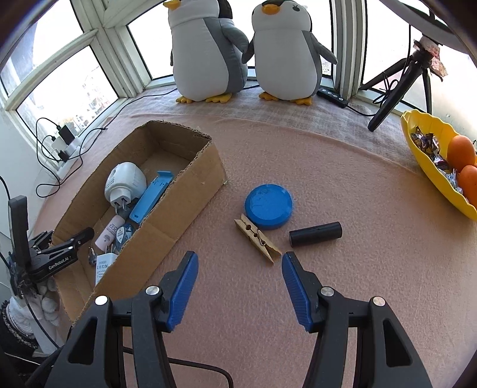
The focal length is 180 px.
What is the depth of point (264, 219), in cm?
17.9
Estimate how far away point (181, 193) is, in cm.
16.4
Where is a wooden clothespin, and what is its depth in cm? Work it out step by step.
Location: (257, 237)
Edge pixels: (239, 219), (277, 258)
Size in pixels = √((277 − 239)² + (258 − 219)²) = 54 px
Actual size ≈ 5.4 cm
Depth = focal length × actual size ÷ size in pixels = 180 × 5.4 ÷ 54 = 18.0 cm
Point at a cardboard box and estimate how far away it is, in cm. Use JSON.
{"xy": [156, 146], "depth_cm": 28.2}
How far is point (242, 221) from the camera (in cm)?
18.4
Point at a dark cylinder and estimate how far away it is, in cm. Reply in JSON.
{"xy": [320, 233], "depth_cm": 15.8}
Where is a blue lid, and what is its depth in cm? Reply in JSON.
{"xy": [269, 203], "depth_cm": 18.6}
